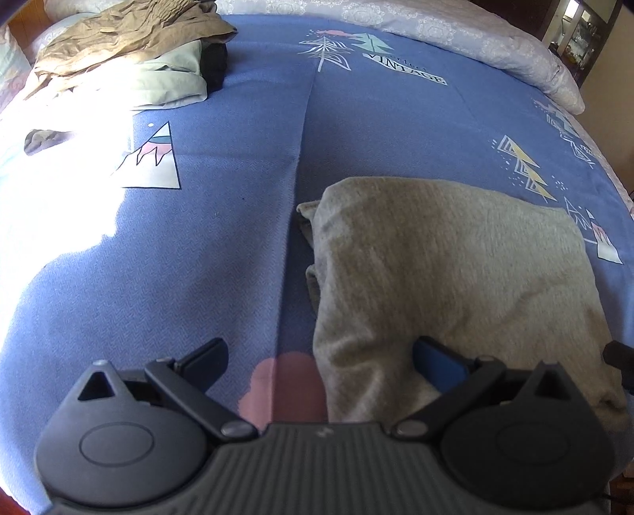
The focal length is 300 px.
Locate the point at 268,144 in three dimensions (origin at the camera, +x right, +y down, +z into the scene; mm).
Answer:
(-51, -121, 257)

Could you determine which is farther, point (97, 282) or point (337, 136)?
point (337, 136)

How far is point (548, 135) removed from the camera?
444 mm

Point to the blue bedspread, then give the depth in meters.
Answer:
(222,222), 0.205 meters

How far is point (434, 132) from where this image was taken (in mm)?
324

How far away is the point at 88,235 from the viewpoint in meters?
0.182

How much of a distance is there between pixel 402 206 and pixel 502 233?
0.079 meters

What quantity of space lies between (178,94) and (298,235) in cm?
22.5

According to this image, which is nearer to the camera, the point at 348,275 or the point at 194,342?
the point at 348,275

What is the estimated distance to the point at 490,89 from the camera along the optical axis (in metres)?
0.485

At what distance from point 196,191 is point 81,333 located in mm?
141

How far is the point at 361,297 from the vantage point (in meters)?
0.129

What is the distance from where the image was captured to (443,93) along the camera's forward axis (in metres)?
0.403

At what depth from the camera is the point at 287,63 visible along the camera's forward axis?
0.361m

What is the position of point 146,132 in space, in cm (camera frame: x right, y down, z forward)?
(-18.8, -15.1, 24.9)

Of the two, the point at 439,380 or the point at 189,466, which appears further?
the point at 439,380

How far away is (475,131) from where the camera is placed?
13.88 inches

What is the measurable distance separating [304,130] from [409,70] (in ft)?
1.058
